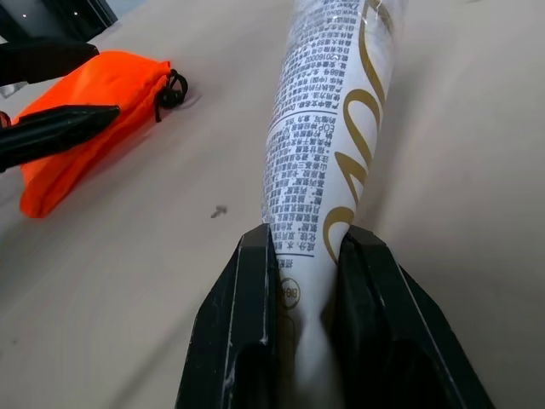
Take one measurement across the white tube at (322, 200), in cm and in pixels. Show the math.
Real size ≈ 2.3 cm
Edges: (263, 192), (356, 206)
Size in the image = sqrt((356 - 263)^2 + (206 - 192)^2) = 94 px
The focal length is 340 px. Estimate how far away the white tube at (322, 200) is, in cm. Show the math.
Depth = focal length * real size / size in the image = 340 * 2.3 / 94 = 8.3 cm
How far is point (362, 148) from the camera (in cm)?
8.5
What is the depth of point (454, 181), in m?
0.114
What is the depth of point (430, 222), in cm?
10.7
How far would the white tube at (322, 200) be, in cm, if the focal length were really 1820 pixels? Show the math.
Depth = focal length * real size / size in the image = 1820 * 2.3 / 94 = 44.5 cm
